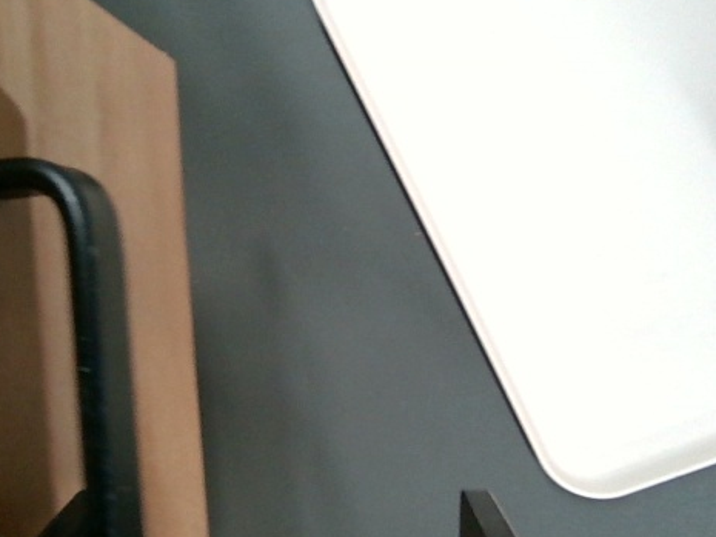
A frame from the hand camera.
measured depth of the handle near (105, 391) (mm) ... 123
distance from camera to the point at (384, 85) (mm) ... 389
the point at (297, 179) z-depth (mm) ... 402
